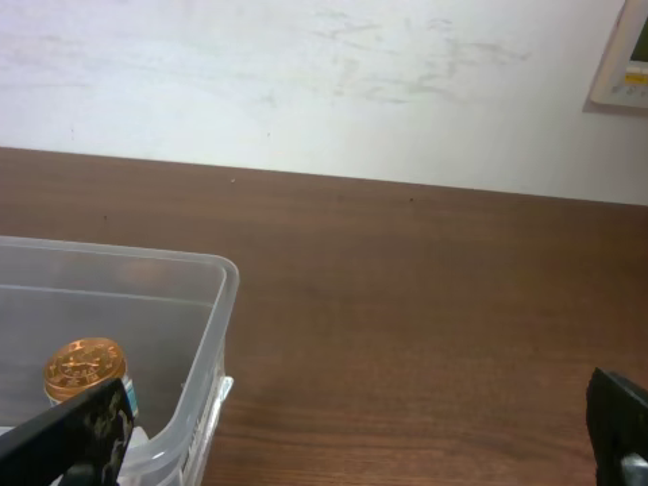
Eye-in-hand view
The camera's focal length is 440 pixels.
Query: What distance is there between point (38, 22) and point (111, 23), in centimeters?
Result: Around 8.7 centimeters.
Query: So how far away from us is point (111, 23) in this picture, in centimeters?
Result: Around 53.1 centimeters.
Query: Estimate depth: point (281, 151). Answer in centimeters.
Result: Around 60.8 centimeters.
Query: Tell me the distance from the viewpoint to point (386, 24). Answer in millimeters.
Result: Around 522 millimeters.
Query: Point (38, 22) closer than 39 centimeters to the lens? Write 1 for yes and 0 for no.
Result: 0
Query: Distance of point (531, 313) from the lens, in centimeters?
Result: Around 40.0 centimeters.
